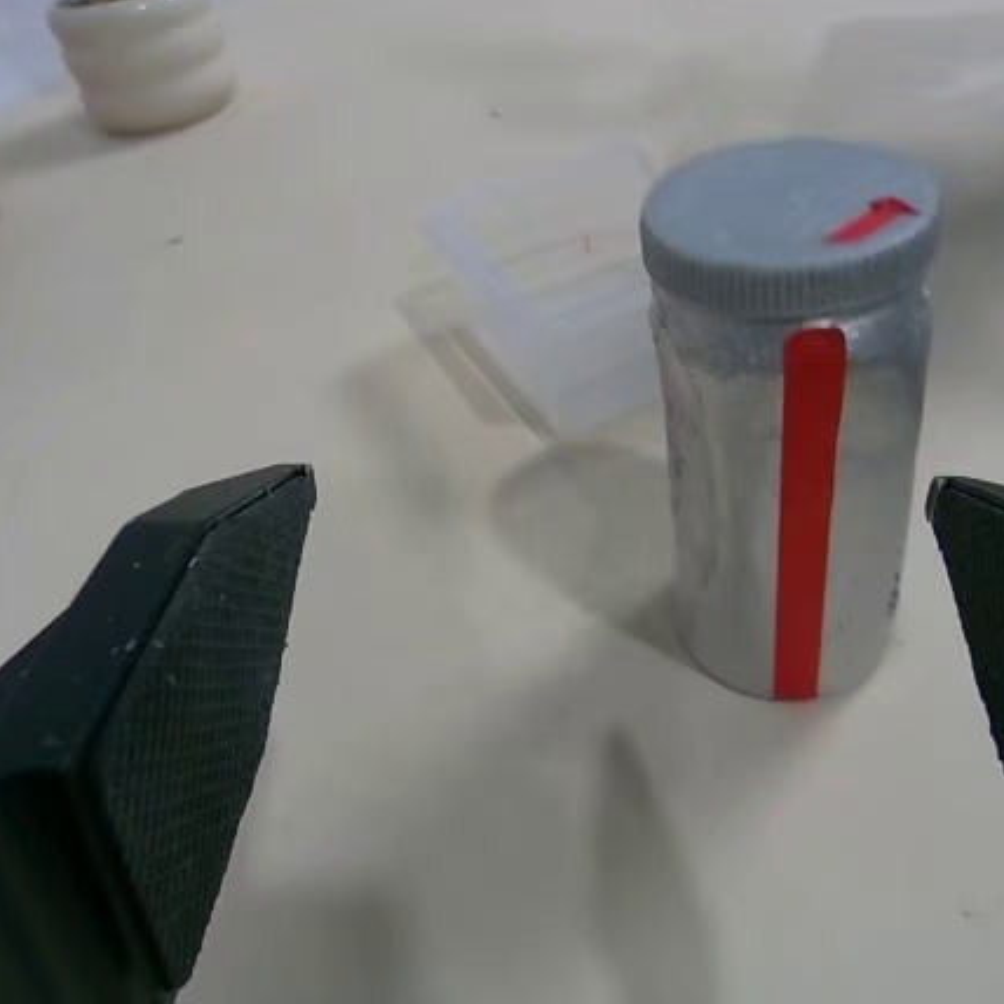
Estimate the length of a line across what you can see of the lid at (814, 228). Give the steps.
True size: about 4.8 cm
Endpoints: (641, 228), (937, 228)
Size in the image = 937 - 641 = 296 px
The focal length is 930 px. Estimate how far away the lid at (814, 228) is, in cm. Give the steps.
Depth = focal length * true size / size in the image = 930 * 4.8 / 296 = 15.1 cm
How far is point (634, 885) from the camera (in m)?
0.175
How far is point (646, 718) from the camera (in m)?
0.204
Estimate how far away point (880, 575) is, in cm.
18.4
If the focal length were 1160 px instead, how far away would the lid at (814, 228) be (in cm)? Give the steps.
Depth = focal length * true size / size in the image = 1160 * 4.8 / 296 = 18.8 cm
